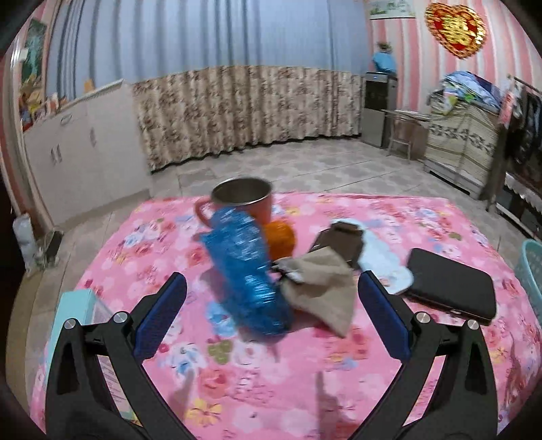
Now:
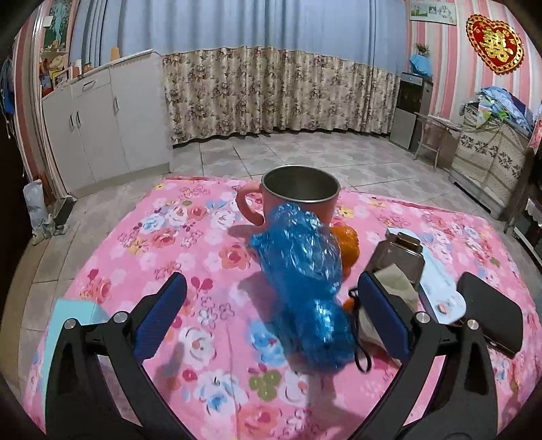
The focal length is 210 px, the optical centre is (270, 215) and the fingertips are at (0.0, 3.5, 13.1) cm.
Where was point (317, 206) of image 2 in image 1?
[253, 206]
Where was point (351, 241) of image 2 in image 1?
[283, 231]
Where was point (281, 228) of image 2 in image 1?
[220, 226]
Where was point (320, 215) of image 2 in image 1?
[256, 213]
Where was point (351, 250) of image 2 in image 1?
[284, 238]
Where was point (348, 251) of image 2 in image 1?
[279, 239]
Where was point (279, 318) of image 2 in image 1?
[231, 298]
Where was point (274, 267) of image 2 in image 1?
[217, 255]
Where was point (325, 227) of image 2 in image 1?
[254, 221]
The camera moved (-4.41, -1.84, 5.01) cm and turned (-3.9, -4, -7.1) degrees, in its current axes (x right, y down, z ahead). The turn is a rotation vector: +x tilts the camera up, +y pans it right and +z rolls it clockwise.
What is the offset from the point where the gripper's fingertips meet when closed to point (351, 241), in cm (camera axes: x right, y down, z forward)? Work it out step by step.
In image 1: (283, 231)
Lens distortion: too large to triangulate
Estimated depth ≈ 17.8 cm
Right of the camera ≈ 7.2 cm
Down from the camera ≈ 2.3 cm
Offset = (right, down, depth) − fingertips = (7.2, 2.3, 17.8) − (0.0, 3.5, 13.1) = (7.2, -1.2, 4.7) cm
Between the fingers? no
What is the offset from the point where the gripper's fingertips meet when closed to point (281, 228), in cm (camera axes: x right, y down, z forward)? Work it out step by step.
In image 1: (220, 226)
Lens distortion: small
With the camera's turn undone = (220, 226) rotated by (3.9, 4, 7.1) degrees = (235, 206)
Disparity in x = 235 − 281 = -46 px
Pixels from centre = 235 − 270 = -35 px
Depth = (focal length × move right − pixels from centre × move ahead) / disparity = (210 × (-4.41) − (-35) × 5.01) / (-46) = (-926.1 − (-175.35)) / (-46) = -750.75 / (-46) = 16.3 cm
Right of the camera = (x − centre x) × depth / focal length = (281 − 270) × 16.3 / 210 = 0.9 cm
Down from the camera = (y − centre y) × depth / focal length = (228 − 215) × 16.3 / 210 = 1.0 cm
Offset = (right, down, depth) − fingertips = (0.9, 1.0, 16.3) − (0.0, 3.5, 13.1) = (0.9, -2.5, 3.2) cm
Between the fingers? no
